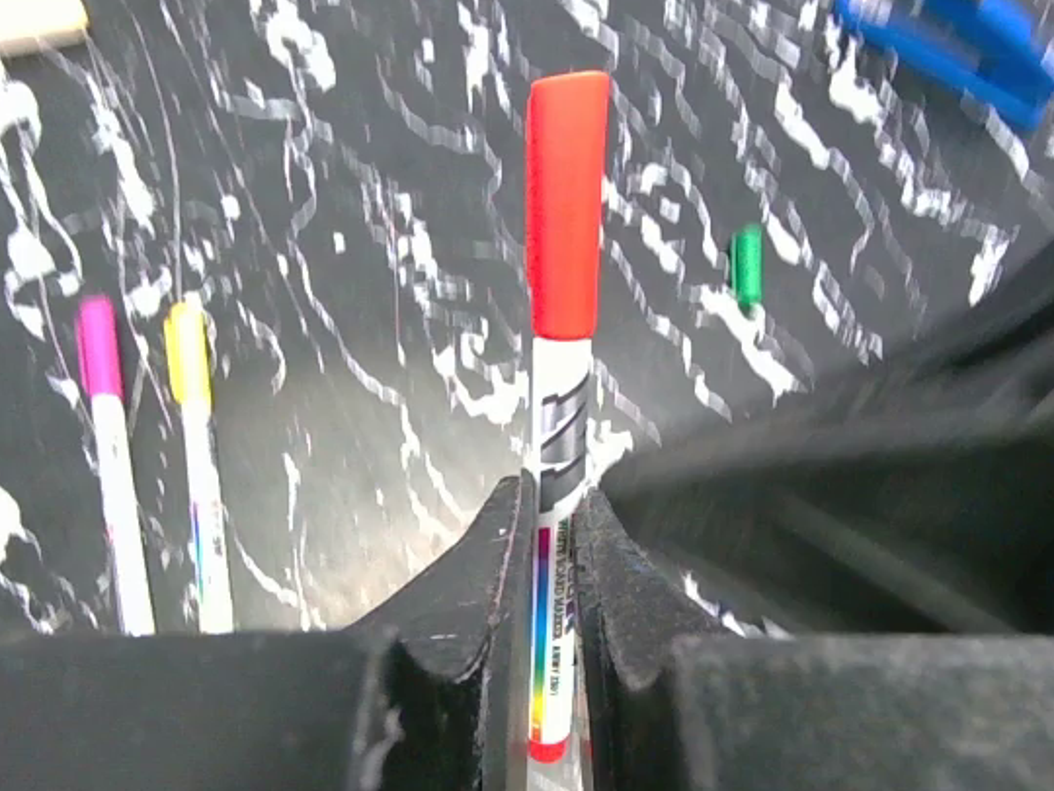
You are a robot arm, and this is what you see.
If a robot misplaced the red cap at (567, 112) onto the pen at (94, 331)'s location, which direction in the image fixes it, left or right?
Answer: right
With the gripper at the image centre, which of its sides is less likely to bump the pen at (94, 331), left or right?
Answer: right
